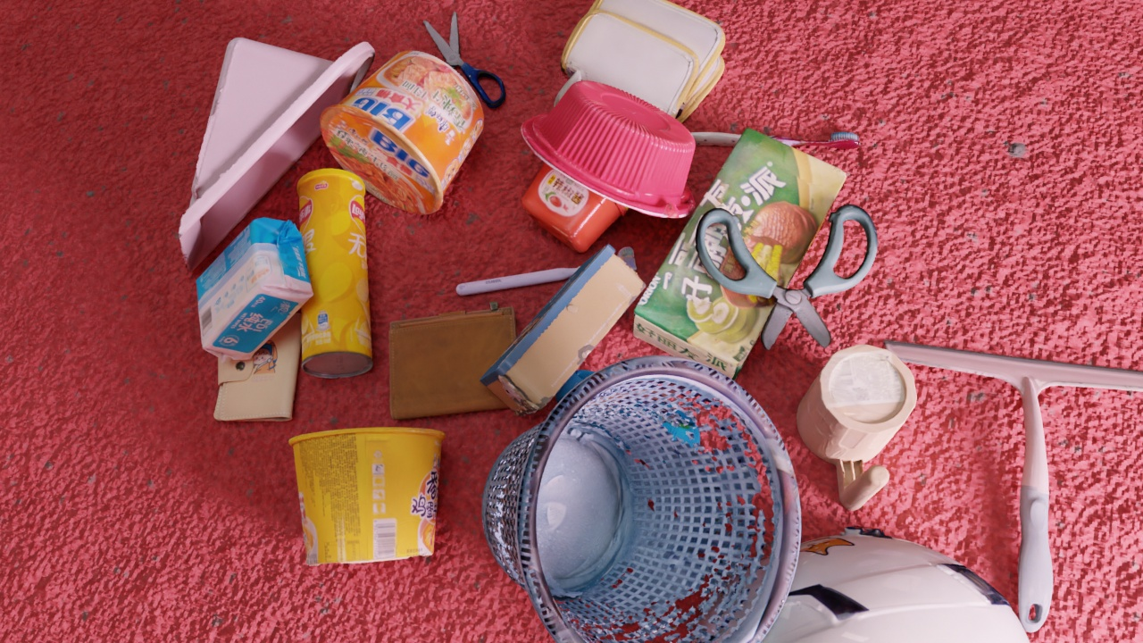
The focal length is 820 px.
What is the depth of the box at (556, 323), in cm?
77.4
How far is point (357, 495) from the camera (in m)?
0.67
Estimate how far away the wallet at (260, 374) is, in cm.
84.4
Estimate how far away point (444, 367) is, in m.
0.80
